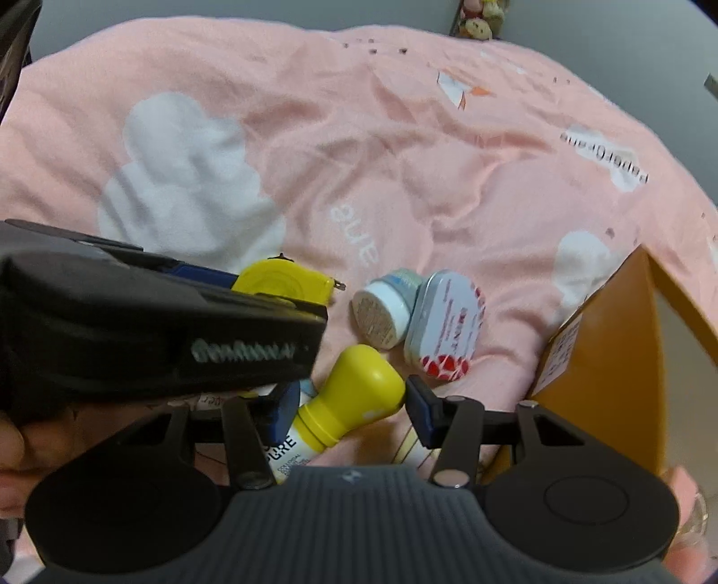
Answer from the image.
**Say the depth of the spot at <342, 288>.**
About 20.3 cm.

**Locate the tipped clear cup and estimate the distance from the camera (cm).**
I can't answer that: there isn't a tipped clear cup in the photo.

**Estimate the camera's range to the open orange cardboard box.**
About 13.3 cm.

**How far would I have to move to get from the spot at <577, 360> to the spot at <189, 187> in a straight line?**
About 24.2 cm.

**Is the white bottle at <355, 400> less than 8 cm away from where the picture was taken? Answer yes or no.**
No.

